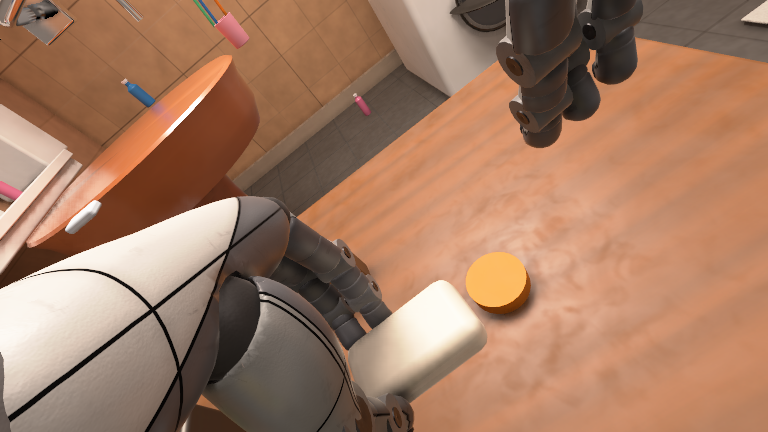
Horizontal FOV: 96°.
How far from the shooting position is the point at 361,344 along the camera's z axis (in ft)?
0.597

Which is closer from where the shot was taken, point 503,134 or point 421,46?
point 503,134

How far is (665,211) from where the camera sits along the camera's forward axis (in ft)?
1.092

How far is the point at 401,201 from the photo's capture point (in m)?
0.547

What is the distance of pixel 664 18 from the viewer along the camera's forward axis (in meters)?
1.576

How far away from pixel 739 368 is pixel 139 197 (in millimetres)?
1325

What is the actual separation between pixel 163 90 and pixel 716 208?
2902mm

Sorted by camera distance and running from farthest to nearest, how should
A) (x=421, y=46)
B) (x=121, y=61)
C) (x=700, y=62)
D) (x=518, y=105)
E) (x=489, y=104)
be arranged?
(x=121, y=61), (x=421, y=46), (x=489, y=104), (x=700, y=62), (x=518, y=105)

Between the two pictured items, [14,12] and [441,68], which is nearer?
[14,12]

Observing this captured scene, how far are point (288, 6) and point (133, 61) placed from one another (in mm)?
1070

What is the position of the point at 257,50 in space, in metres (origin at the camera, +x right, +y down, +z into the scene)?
(-0.891, -1.166, 2.445)

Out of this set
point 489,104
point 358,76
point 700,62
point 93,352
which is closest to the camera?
point 93,352

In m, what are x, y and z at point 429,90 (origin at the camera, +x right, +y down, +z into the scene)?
(0.303, -0.835, 2.309)

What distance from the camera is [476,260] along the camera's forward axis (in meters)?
0.391

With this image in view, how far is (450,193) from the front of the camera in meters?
0.500

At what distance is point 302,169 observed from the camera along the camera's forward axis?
2.620m

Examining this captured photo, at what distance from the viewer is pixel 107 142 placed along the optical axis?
8.099 ft

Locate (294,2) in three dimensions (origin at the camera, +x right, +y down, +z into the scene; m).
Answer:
(-0.607, -1.449, 2.355)

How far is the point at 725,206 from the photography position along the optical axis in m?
0.309

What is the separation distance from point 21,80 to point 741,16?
3.714 meters

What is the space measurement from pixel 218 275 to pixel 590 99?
0.467 ft

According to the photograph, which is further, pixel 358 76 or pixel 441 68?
pixel 358 76

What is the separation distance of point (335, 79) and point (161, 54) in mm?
1170
